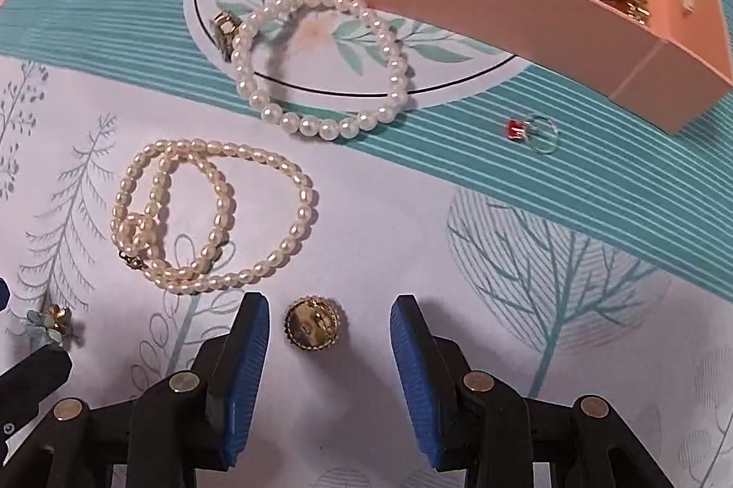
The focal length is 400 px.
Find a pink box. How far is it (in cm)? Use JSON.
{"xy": [480, 9], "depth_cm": 13.0}
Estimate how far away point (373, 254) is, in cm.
13.8
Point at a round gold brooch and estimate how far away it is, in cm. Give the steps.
Location: (311, 321)
Opposite edges: (285, 323), (340, 323)
Size in pixels = 340 - 285 = 55 px
Physical size ≈ 1.9 cm
Depth = focal length · physical size / size in pixels = 400 · 1.9 / 55 = 13.8 cm
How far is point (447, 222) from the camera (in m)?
0.136
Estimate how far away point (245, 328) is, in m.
0.100
